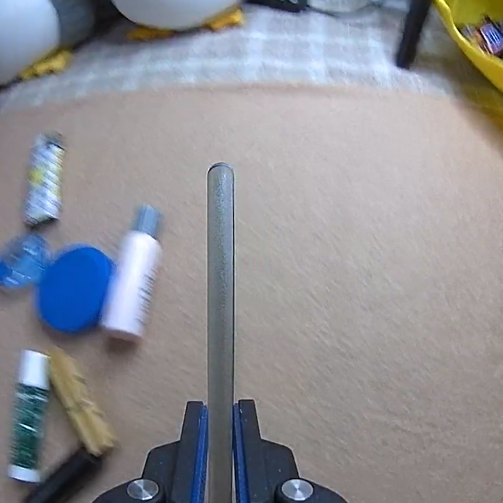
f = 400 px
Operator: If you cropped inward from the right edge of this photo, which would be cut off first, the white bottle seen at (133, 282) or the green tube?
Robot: the white bottle
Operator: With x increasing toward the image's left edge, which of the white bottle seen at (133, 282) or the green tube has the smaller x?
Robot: the white bottle
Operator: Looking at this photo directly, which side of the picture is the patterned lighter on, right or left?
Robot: left
